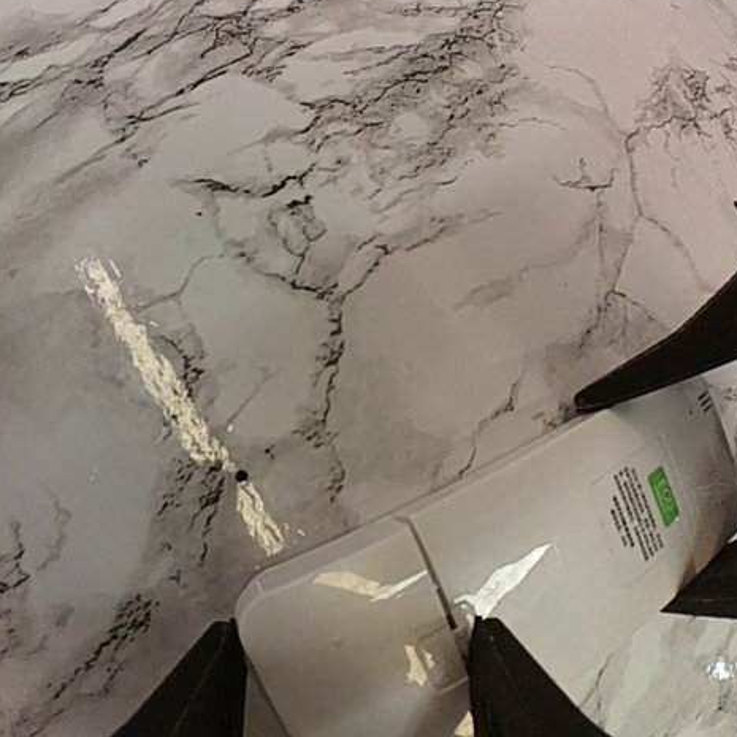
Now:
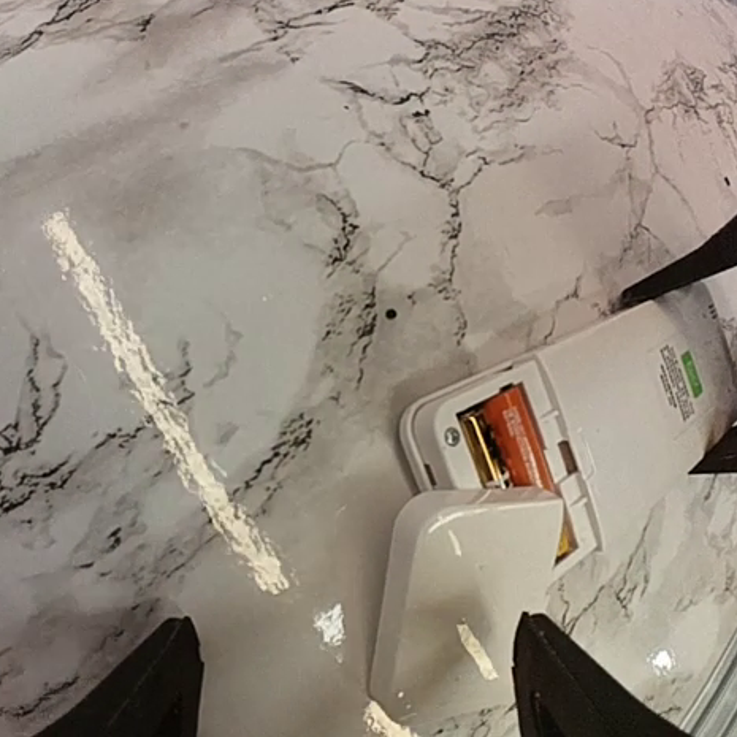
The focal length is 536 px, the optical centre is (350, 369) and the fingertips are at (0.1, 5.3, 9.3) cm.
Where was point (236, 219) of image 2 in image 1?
[65, 380]
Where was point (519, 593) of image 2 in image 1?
out of view
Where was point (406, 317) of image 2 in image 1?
[262, 477]
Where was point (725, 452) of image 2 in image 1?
[702, 593]
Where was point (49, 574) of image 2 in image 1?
out of view
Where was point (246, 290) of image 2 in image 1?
[74, 463]
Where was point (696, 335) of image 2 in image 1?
[675, 440]
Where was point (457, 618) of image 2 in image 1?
out of view
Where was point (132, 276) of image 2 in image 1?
out of view
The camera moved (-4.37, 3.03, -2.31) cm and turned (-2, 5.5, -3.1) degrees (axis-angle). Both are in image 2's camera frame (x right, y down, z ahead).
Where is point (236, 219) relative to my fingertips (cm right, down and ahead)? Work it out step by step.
Match in image 1: (65, 380)
Lens distortion: too large to triangulate
Estimated depth: about 11.9 cm
Right of the camera: about -2.6 cm
Down from the camera: about -3.5 cm
Offset = (right, down, depth) - fingertips = (-2.6, -3.5, 11.9) - (0.1, 5.3, 9.3) = (-2.7, -8.8, 2.6) cm
Between the fingers? no
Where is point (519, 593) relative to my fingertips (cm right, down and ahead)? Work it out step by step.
Match in image 1: out of view, so can't triangulate
Estimated depth: about 10.5 cm
Right of the camera: about 3.6 cm
Down from the camera: about 4.8 cm
Offset = (right, down, depth) - fingertips = (3.6, 4.8, 10.5) - (0.1, 5.3, 9.3) = (3.5, -0.5, 1.2) cm
Between the fingers? maybe
